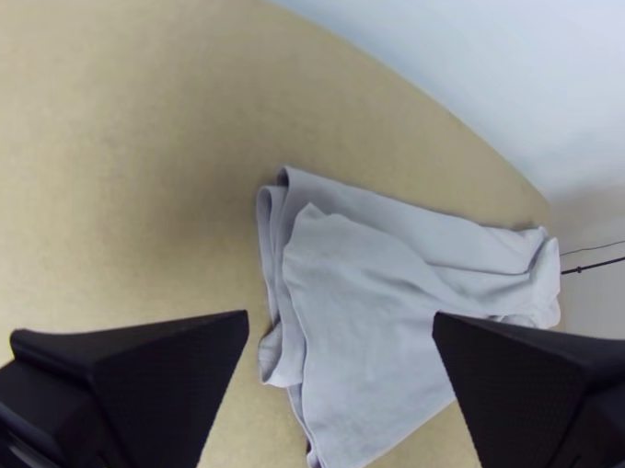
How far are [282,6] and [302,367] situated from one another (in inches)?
12.38

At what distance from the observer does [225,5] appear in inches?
8.34

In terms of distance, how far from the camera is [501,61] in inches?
13.05

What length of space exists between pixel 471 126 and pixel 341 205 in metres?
0.414

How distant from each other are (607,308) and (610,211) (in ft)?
1.768

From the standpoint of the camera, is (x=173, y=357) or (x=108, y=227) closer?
(x=173, y=357)

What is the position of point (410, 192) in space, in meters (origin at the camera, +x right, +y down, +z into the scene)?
(0.096, -0.041, 0.301)

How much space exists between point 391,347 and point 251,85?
0.755 feet

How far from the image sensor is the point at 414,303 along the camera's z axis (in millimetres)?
268

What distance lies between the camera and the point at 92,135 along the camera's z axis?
0.462 ft

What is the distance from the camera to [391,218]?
0.272 metres

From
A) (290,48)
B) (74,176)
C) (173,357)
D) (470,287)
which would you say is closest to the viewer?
(173,357)

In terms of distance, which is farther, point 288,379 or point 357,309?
point 357,309

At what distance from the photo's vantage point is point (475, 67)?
13.91 inches

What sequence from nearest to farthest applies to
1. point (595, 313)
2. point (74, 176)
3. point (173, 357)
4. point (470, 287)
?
point (173, 357)
point (74, 176)
point (470, 287)
point (595, 313)

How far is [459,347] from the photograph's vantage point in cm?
8.2

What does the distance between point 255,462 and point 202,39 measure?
0.944 feet

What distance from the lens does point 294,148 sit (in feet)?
0.737

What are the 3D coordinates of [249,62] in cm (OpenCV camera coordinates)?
(-5.0, -13.1, 21.6)

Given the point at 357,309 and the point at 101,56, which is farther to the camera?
the point at 357,309

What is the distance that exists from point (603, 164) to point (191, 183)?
3.215 ft

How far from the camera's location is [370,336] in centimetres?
22.9

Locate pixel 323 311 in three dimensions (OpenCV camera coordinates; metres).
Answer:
(0.007, 0.052, 0.210)
